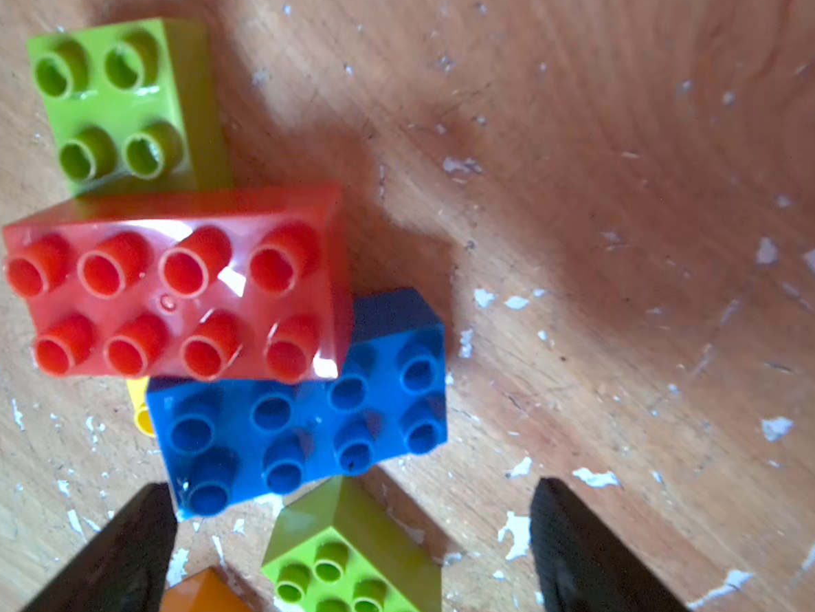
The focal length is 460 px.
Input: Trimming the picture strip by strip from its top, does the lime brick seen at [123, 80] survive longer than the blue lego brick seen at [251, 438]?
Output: no
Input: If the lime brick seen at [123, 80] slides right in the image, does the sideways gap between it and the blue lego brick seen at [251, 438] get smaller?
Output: yes
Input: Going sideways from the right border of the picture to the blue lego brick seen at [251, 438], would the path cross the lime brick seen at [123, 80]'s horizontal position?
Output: no
